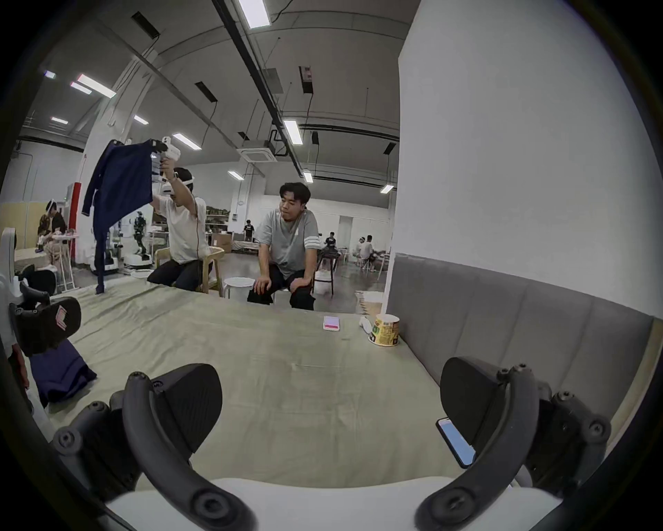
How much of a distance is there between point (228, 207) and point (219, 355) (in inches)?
342.13

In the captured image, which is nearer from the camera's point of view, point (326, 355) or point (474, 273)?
point (474, 273)

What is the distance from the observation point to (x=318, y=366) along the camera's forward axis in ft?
1.873

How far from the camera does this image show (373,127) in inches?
190.41

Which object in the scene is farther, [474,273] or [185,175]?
[185,175]

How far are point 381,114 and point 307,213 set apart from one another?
18.173 feet

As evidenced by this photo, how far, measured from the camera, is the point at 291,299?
1.293m

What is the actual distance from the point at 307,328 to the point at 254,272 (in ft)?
13.772

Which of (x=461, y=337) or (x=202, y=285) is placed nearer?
(x=461, y=337)

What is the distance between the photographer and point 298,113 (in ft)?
15.132

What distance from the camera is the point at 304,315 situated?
1.002 metres

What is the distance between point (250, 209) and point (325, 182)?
3.406 meters

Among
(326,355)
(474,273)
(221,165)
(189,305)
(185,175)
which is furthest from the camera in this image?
(221,165)

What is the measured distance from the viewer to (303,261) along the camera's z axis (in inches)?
58.33

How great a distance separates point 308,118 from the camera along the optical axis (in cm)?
468.7

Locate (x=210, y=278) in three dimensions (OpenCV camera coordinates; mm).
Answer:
(-987, 97, 1405)

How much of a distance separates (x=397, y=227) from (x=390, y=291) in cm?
57.5

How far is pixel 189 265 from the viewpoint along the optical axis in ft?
4.123

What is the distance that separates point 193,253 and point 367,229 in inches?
278.19

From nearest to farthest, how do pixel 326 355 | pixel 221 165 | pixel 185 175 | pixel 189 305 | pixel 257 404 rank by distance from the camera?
pixel 257 404 → pixel 326 355 → pixel 189 305 → pixel 185 175 → pixel 221 165

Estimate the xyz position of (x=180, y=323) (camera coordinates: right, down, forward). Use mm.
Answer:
(-619, 236, 631)

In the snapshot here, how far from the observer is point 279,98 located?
168.57 inches

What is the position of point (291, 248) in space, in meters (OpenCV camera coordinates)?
(-0.293, -0.132, 1.435)
